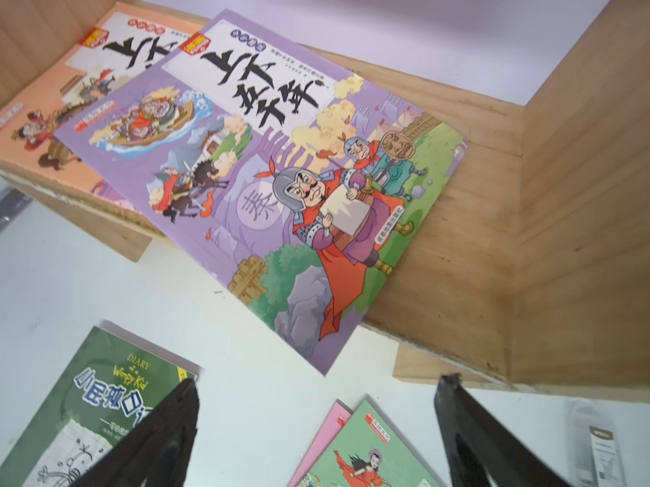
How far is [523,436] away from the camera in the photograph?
0.317m

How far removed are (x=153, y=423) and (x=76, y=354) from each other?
36.5 centimetres

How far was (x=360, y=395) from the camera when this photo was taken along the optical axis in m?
0.325

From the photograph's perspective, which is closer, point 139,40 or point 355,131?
point 355,131

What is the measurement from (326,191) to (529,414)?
350mm

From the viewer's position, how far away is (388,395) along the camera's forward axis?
32.6 cm

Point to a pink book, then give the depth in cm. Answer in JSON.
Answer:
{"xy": [323, 439], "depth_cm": 30.6}

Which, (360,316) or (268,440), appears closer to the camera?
(360,316)

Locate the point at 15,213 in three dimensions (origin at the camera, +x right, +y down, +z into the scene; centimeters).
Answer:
(-47.2, -4.2, 39.5)

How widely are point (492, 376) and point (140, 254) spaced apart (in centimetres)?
42.1

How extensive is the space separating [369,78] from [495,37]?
0.723 feet

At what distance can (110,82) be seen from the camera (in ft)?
0.667

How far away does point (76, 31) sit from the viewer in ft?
0.711

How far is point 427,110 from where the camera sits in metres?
0.217

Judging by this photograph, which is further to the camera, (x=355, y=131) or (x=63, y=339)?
(x=63, y=339)

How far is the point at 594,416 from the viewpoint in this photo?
32.2cm

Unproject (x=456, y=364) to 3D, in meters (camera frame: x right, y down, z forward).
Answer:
(0.070, 0.061, 0.151)

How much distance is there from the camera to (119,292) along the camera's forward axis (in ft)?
1.172
